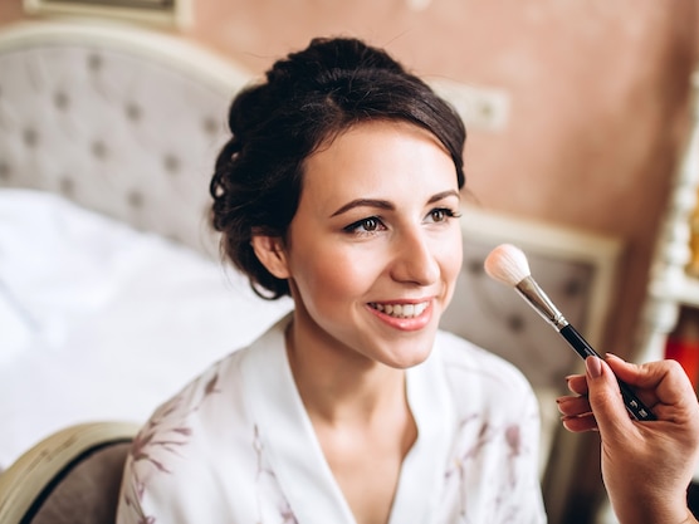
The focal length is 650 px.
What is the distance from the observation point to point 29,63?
2.05 metres

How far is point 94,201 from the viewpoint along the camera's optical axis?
6.98ft

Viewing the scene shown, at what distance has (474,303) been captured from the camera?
168 centimetres

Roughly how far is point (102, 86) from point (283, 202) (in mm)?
1495

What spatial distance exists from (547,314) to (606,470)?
0.16 m

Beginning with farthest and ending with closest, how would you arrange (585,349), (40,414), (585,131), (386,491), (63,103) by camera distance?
(63,103) > (585,131) > (40,414) > (386,491) > (585,349)

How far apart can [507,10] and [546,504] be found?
1.28 metres

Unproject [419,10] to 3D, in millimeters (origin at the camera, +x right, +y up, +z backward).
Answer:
(176, 632, -1632)

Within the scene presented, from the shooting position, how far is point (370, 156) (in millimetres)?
697

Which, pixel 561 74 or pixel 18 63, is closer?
pixel 561 74

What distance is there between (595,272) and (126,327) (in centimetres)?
116

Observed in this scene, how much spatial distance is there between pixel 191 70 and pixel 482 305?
41.5 inches

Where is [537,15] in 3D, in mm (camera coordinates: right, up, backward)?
(445, 584, -1532)

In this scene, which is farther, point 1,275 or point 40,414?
point 1,275

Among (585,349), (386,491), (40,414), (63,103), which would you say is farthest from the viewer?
(63,103)

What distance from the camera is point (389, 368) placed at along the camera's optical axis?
0.84m

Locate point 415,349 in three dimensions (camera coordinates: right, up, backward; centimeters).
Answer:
(7, -10, -71)

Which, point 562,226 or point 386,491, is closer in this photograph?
point 386,491

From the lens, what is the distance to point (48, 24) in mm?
2034

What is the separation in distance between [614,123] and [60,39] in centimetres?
162

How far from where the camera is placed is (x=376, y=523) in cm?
82

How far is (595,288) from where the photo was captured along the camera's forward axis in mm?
1573

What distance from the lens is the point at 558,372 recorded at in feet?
5.41
